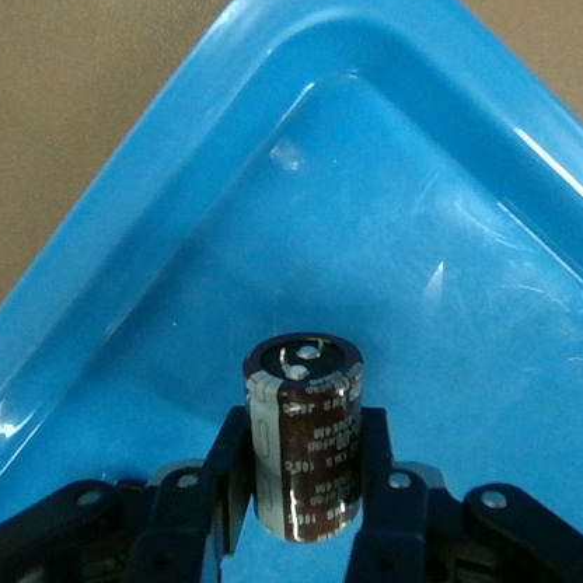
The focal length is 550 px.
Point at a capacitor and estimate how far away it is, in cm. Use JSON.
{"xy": [303, 376], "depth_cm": 13.3}
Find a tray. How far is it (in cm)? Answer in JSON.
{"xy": [351, 168], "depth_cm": 15.3}
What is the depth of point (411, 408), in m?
0.17
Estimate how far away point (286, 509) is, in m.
0.14
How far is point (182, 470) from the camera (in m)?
0.12
